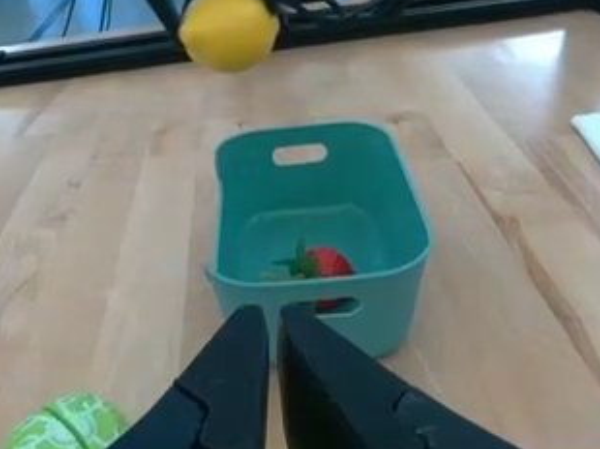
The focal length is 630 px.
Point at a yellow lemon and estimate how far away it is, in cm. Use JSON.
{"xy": [227, 31], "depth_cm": 29.2}
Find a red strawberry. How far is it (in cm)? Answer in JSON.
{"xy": [318, 262], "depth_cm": 32.7}
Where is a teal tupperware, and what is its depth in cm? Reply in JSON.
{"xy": [335, 202], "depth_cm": 40.4}
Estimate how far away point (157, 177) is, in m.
0.49
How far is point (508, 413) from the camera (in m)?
0.26
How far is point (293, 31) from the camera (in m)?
0.71
